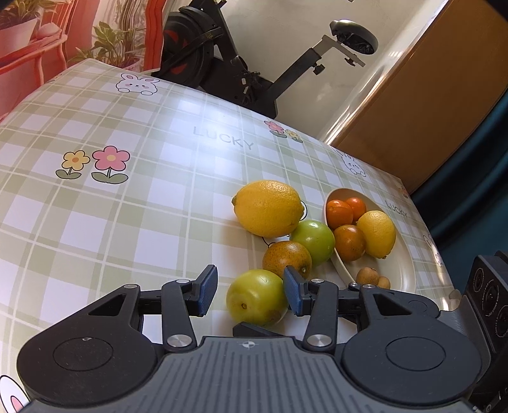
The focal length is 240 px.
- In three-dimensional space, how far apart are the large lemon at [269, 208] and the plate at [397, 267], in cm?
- 25.0 centimeters
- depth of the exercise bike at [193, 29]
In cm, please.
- 78.7 centimeters
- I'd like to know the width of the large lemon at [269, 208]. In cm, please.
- 5.8 centimeters
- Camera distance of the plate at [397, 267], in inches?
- 12.0 inches
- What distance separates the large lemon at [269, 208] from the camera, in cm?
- 19.9 centimeters
